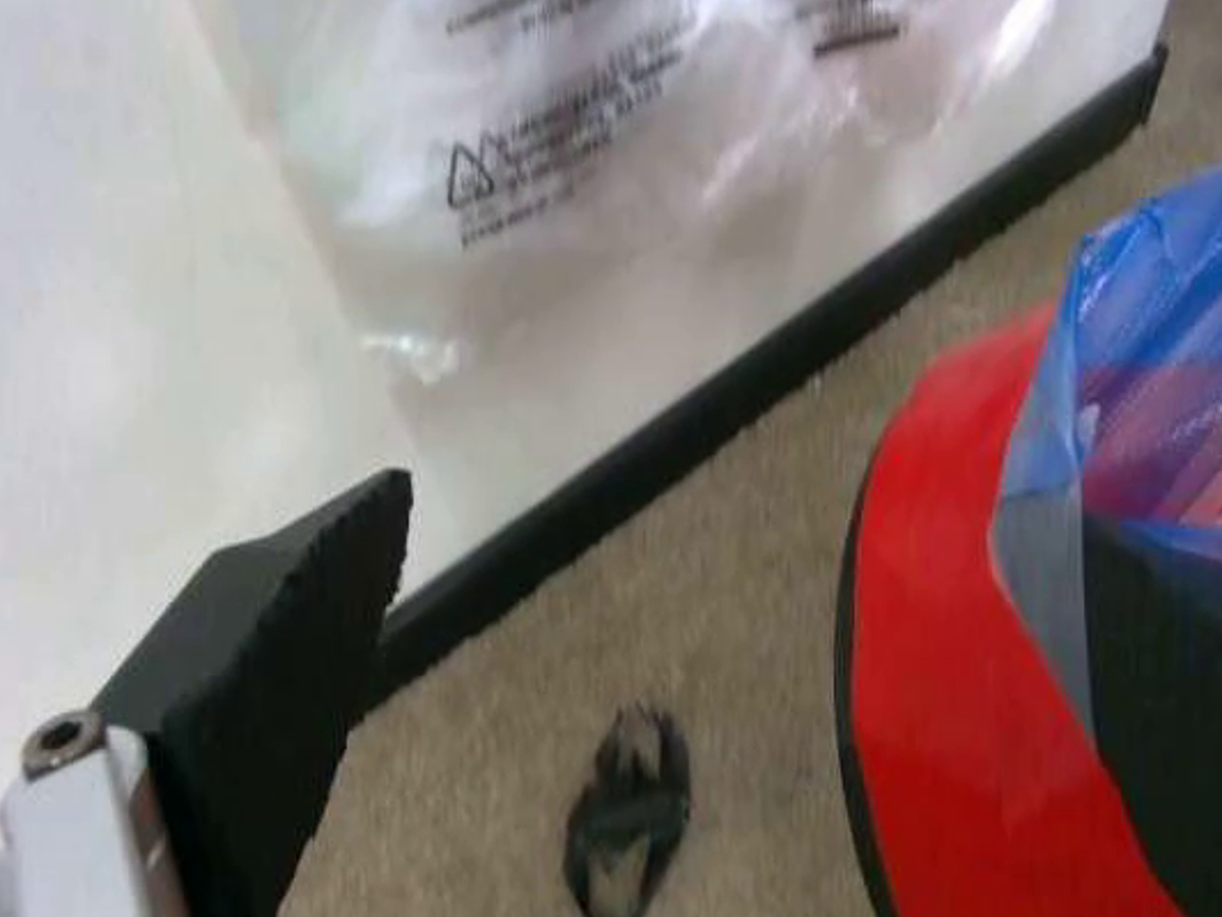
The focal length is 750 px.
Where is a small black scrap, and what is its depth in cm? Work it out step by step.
Position in the image: (630, 814)
Opposite edges: (578, 801), (679, 845)
Span in the image = sqrt((679 - 578)^2 + (845 - 801)^2) = 110 px
Physical span ≈ 6.1 cm
Depth = focal length * physical span / span in the image = 750 * 6.1 / 110 = 41.6 cm
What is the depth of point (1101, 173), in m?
0.649
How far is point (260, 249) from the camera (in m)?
0.310
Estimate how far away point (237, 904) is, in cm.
8.0
